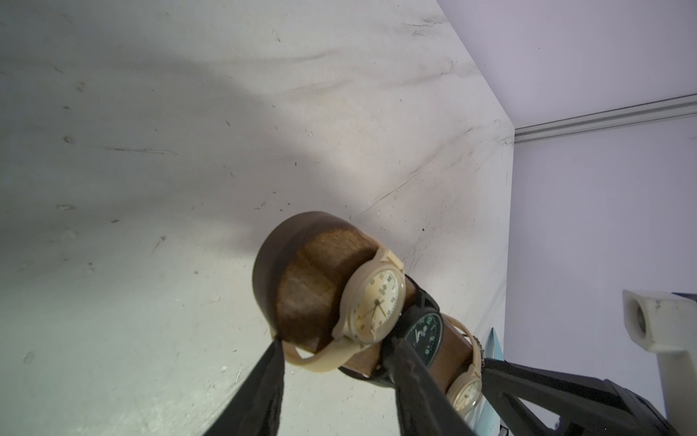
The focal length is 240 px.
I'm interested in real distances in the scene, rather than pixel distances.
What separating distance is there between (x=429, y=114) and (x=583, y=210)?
53.7cm

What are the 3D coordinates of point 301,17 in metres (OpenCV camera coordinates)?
(-0.030, -0.136, 0.179)

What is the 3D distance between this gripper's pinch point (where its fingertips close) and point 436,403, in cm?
3.9

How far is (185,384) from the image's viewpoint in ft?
0.434

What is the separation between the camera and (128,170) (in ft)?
0.378

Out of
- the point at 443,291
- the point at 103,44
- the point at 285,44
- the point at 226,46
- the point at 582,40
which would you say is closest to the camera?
the point at 103,44

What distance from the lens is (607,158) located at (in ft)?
1.838

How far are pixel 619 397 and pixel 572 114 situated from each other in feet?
2.140

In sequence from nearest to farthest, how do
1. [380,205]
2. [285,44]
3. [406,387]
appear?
1. [406,387]
2. [285,44]
3. [380,205]

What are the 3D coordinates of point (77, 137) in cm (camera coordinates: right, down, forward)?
(-11.3, -3.1, 10.3)

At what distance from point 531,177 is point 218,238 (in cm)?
78.0

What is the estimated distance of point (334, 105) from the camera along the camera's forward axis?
0.202m

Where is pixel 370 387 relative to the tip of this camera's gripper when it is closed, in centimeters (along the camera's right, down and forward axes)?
(2.7, 10.9, 14.6)

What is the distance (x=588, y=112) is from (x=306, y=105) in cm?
73.1

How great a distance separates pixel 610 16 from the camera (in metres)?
0.346

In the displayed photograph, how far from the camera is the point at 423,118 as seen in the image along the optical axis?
1.001 ft

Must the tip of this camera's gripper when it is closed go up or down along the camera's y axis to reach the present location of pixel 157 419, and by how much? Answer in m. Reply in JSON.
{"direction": "down", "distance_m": 0.047}

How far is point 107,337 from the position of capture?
4.38 inches

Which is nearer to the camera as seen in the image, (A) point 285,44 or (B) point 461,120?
(A) point 285,44

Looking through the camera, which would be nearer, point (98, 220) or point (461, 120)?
point (98, 220)

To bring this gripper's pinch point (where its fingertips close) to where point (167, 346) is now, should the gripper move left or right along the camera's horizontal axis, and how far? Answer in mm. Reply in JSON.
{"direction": "left", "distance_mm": 91}

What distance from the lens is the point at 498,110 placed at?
0.526 metres

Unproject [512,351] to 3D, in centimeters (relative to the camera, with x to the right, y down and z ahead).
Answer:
(44.0, 33.1, 63.3)

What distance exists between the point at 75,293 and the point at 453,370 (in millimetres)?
217

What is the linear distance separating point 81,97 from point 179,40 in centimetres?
5.3

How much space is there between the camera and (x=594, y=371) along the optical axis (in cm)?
53.4

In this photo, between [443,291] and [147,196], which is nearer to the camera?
[147,196]
